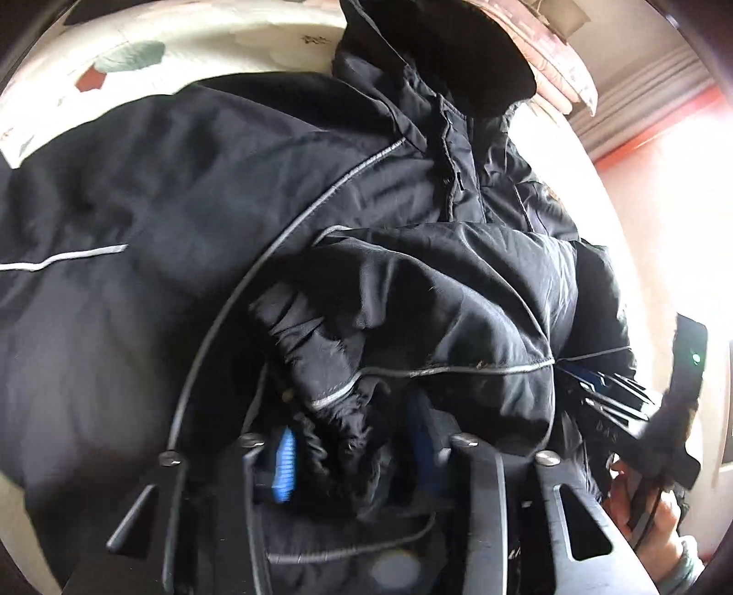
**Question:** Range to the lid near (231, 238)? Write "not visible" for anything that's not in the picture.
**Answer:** not visible

